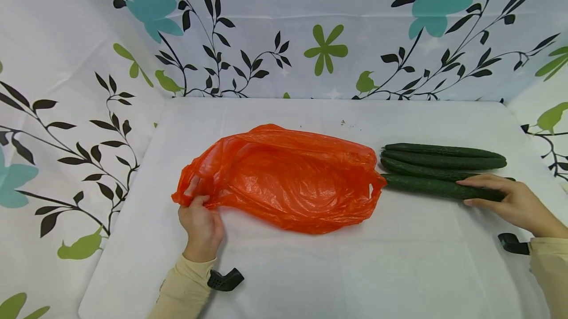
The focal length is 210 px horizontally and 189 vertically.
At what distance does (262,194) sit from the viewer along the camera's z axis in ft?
1.616

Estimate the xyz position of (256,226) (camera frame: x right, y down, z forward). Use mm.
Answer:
(-67, 157, 451)

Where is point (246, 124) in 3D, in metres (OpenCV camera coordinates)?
(-0.117, -0.109, 0.605)

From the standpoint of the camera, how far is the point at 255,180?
50.9cm

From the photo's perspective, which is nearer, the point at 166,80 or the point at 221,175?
the point at 221,175

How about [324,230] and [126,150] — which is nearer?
[324,230]

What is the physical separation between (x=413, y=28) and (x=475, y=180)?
37.2 cm

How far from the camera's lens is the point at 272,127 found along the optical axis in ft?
1.643

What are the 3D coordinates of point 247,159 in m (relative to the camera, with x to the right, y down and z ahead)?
(-0.100, 0.000, 0.532)

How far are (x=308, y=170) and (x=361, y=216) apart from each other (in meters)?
0.178

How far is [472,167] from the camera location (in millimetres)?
496

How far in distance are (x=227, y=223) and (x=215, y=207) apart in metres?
0.061

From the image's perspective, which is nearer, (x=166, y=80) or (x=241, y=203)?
(x=241, y=203)

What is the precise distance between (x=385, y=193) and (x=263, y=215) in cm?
27.0

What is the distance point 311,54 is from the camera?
51.0 centimetres

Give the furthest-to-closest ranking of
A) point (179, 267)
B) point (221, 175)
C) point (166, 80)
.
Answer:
point (166, 80) → point (221, 175) → point (179, 267)

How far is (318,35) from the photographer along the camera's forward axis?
47.1cm

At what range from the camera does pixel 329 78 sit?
1.885 ft

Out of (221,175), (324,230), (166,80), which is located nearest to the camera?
(324,230)

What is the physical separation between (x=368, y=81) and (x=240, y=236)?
538 millimetres

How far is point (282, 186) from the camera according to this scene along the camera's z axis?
0.497 m

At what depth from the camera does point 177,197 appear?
14.50 inches

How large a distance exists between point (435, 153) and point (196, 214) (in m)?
0.552
